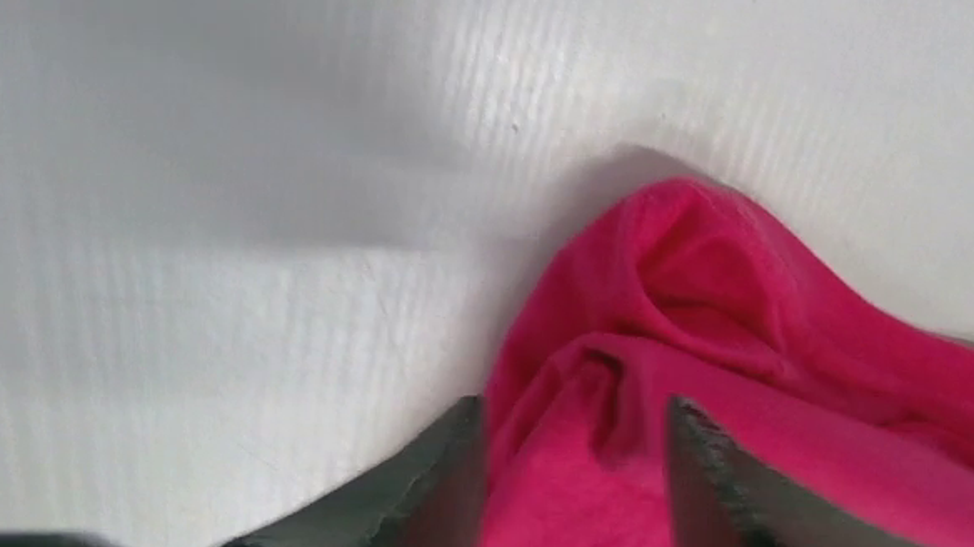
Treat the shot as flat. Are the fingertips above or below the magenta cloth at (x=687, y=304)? below
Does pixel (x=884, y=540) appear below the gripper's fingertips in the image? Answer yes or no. yes
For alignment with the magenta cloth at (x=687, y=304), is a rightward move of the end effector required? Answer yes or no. yes
